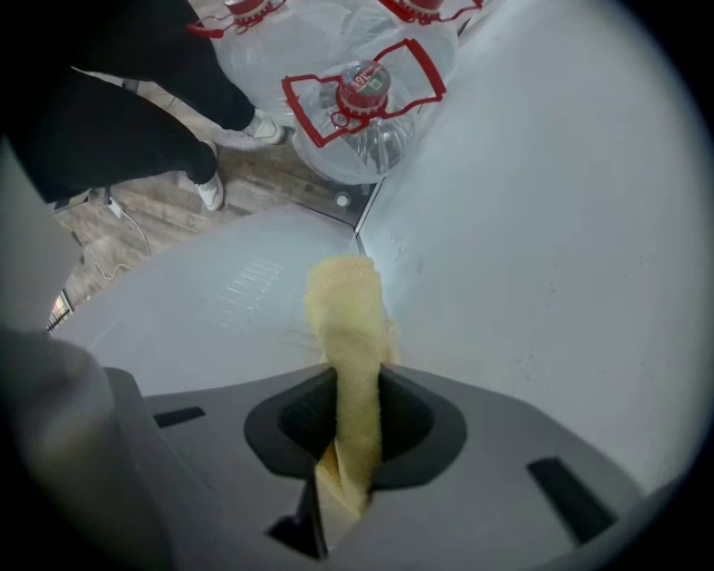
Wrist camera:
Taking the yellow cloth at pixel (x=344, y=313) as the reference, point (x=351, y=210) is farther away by 21.7 inches.
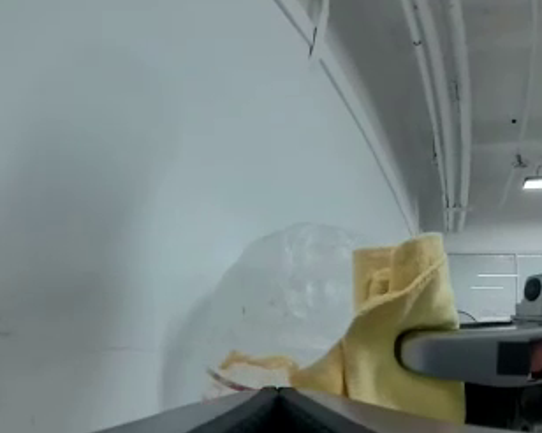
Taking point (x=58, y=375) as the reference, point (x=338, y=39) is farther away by 37.2 inches.
